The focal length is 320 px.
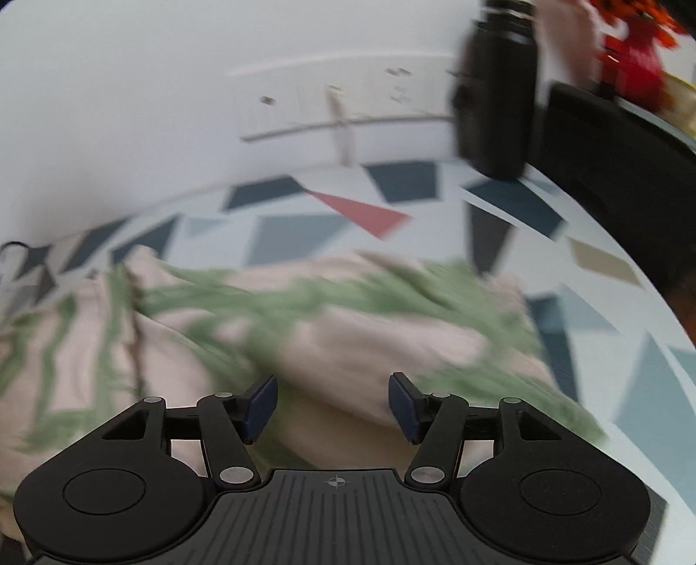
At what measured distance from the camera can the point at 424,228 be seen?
30.3cm

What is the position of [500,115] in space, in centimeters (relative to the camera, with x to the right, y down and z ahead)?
(20.5, -22.9, 30.9)

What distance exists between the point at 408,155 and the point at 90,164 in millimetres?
469

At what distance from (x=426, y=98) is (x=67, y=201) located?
0.562 meters

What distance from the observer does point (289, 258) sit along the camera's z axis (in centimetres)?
29.1

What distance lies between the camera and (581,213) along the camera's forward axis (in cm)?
30.6

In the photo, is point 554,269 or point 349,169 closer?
point 554,269

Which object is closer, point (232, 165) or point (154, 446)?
point (154, 446)

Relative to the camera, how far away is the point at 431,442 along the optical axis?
0.224 ft

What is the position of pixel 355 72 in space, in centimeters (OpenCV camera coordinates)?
(3.0, -28.8, 33.1)

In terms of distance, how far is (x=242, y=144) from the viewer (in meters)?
0.384

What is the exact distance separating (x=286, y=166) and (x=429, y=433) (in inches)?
16.41

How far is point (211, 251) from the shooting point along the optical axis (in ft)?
1.048

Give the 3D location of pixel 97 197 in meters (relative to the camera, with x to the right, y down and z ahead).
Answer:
(-0.357, -0.162, 0.384)

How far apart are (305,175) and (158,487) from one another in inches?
16.53

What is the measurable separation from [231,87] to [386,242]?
10.95 inches

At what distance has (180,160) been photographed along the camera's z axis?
0.381m

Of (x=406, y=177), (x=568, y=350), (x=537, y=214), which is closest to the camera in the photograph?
(x=568, y=350)

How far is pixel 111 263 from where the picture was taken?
0.335m

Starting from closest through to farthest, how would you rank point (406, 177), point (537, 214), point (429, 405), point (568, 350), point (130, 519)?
point (130, 519)
point (429, 405)
point (568, 350)
point (537, 214)
point (406, 177)

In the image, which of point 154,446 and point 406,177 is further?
point 406,177

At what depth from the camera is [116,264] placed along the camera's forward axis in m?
0.331

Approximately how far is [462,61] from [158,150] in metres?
0.429
